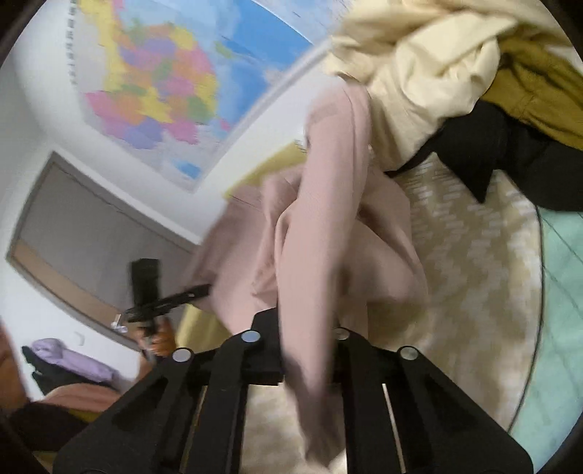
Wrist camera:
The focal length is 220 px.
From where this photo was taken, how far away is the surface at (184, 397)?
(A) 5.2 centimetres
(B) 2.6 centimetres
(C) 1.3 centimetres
(A)
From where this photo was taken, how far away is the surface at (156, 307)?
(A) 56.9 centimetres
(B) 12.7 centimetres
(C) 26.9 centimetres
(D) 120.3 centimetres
(C)
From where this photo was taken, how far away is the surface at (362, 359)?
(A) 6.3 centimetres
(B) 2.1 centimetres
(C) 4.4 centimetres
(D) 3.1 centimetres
(A)
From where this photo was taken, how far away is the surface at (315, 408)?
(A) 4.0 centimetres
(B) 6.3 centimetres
(B)
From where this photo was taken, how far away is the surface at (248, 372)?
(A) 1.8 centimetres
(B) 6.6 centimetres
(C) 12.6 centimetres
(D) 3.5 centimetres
(B)
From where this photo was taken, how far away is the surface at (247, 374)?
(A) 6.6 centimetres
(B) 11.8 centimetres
(A)
